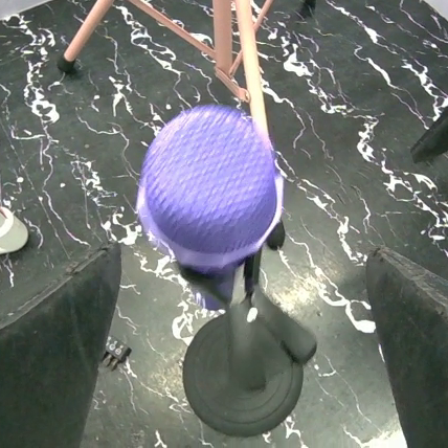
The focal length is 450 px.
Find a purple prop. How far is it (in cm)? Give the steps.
Pixel: (208, 199)
Opposite edges: (168, 251), (253, 125)
Size in the image = √((253 - 168)² + (251 - 125)²) = 152 px
Real size ≈ 4.7 cm
Distance = focal length · real size / size in the image = 450 · 4.7 / 152 = 13.9 cm
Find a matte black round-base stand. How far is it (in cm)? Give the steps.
Pixel: (245, 406)
Opposite edges: (208, 322), (302, 386)
Size in the image = √((302 - 208)² + (386 - 322)²) = 114 px
Real size ≈ 10.4 cm
Distance = focal length · real size / size in the image = 450 · 10.4 / 114 = 41.1 cm
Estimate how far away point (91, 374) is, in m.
0.127
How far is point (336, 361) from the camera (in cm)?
42.5
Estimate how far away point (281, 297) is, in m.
0.451
